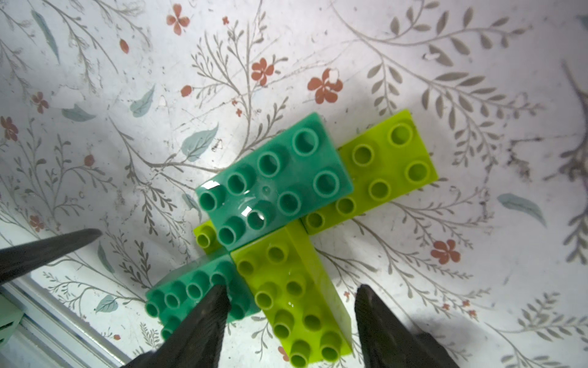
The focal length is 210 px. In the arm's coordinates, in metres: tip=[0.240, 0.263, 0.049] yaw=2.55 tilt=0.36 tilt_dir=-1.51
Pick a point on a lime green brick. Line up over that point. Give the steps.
Lime green brick: pixel (386, 161)
Spot straight below the gripper: (292, 297)
Gap right in the image ≈ 0.037 m
Gap up in the image ≈ 0.058 m
Image right, in the arm's axes = (cos(yaw), sin(yaw)) = (cos(2.55), sin(2.55)) = (-0.830, 0.558)
Image up, in the arm's axes = (-sin(yaw), cos(yaw)) = (-0.558, -0.830)
Move = gap right × image right + gap up × image up = 0.037 × (-0.830, 0.558) + 0.058 × (-0.558, -0.830) = (-0.063, -0.027) m
Goal = tip + move = (0.240, 0.263) + (-0.063, -0.027) = (0.177, 0.236) m
Distance to move = √((-0.063)² + (-0.027)²) = 0.069 m
Already lined up (within 0.02 m)? 0.069 ≥ 0.02, so no
